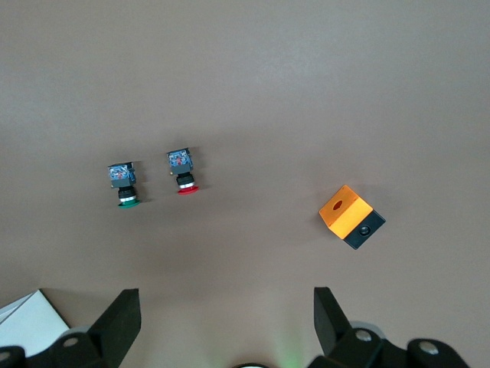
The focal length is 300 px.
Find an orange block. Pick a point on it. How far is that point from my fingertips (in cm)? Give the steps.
Where the fingertips would meet: pixel (227, 293), depth ≈ 16.4 cm
Orange block: pixel (346, 210), depth ≈ 48.2 cm
Forward = object depth - fingertip depth = 48.2 - 16.4 = 31.8 cm
Right of the fingertips ≈ 17.3 cm
Down from the fingertips ≈ -1.9 cm
Straight-line distance = sqrt(forward^2 + right^2 + down^2) = sqrt(31.8^2 + 17.3^2 + (-1.9)^2) = 36.3 cm
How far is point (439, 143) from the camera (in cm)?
52.2
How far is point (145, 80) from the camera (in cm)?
49.3
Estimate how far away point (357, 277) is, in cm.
60.1
